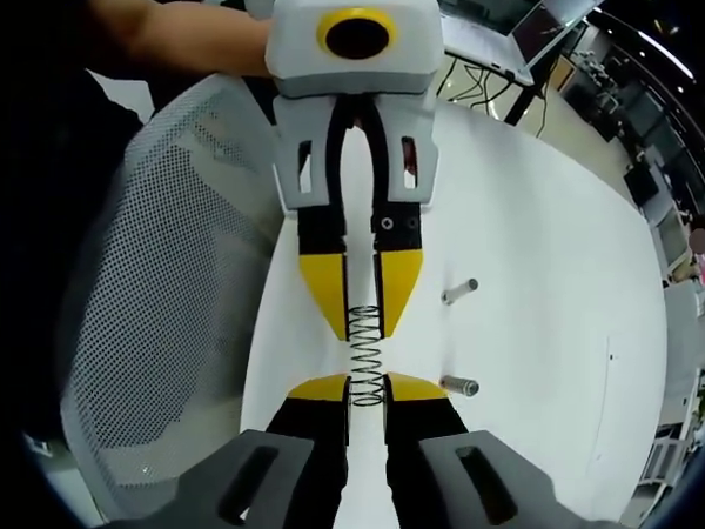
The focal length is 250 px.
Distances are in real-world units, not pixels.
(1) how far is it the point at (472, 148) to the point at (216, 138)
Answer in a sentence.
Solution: A string stretched from the point at (472, 148) to the point at (216, 138) would measure 38.4 centimetres.
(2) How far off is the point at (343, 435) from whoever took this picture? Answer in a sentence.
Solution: From the lens, the point at (343, 435) is about 6.4 centimetres away.
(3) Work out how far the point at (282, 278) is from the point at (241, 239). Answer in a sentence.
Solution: The distance from the point at (282, 278) to the point at (241, 239) is 6.6 centimetres.
